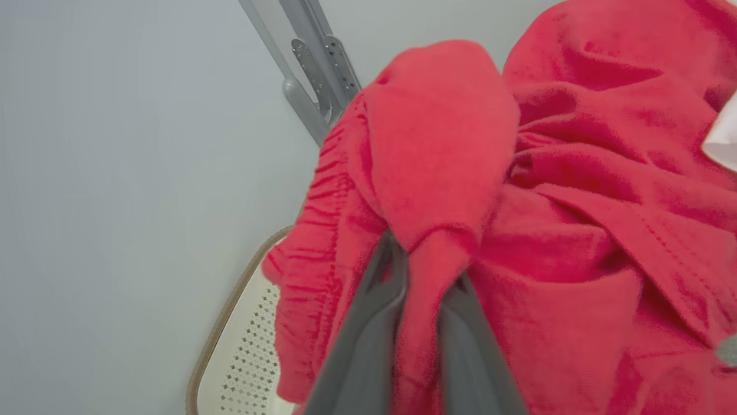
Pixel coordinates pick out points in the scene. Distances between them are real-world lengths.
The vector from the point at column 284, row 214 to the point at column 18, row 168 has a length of 36.4 centimetres.
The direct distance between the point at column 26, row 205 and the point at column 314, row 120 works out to 43.9 centimetres.
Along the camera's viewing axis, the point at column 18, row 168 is 33.5 centimetres out.
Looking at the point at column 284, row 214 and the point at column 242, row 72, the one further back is the point at column 284, row 214.
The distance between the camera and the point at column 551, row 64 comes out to 22.5 centimetres.
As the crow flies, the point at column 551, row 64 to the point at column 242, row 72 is 46.2 centimetres.
